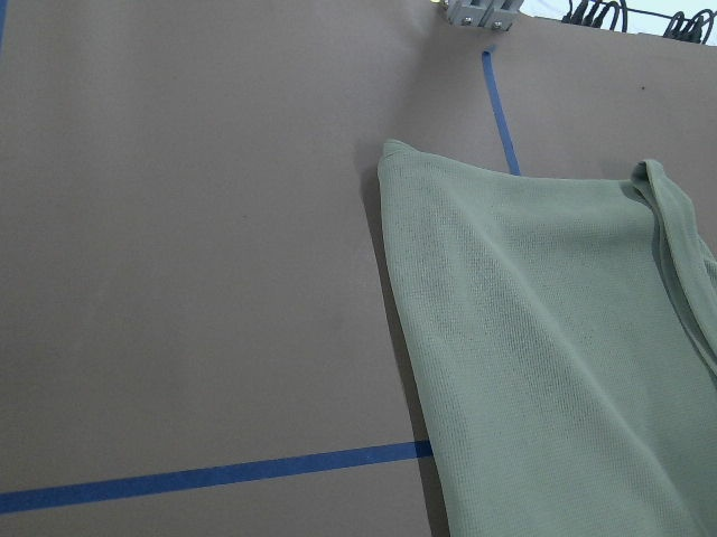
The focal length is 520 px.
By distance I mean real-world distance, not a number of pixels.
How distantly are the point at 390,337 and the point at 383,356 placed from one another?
0.048 ft

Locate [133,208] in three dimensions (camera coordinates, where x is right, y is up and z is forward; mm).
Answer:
(-149, 42, 345)

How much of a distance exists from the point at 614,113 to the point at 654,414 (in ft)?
0.967

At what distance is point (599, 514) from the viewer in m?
0.346

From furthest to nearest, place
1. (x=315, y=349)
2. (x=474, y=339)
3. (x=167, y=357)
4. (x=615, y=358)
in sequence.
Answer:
(x=615, y=358) → (x=474, y=339) → (x=315, y=349) → (x=167, y=357)

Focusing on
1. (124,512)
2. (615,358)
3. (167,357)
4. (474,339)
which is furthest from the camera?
(615,358)

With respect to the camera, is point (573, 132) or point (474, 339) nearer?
point (474, 339)

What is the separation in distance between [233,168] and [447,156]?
0.177 meters

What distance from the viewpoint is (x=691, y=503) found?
0.368 meters

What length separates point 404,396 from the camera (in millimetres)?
346

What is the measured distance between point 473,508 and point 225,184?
0.270 m

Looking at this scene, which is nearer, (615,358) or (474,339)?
(474,339)

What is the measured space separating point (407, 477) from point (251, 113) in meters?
0.284

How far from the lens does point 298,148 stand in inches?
15.72

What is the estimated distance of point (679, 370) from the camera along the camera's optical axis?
41.1 centimetres

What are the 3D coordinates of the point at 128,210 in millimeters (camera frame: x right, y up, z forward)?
(-152, 40, 343)

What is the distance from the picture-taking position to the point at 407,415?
1.120ft

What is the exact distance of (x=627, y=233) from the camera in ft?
1.503

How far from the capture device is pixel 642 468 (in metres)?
0.367

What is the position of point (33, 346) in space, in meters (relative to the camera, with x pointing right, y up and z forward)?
(-0.186, -0.043, 0.297)

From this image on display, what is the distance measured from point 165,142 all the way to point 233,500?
0.243m

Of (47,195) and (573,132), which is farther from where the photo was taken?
(573,132)

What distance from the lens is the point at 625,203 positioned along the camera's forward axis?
47.2 centimetres
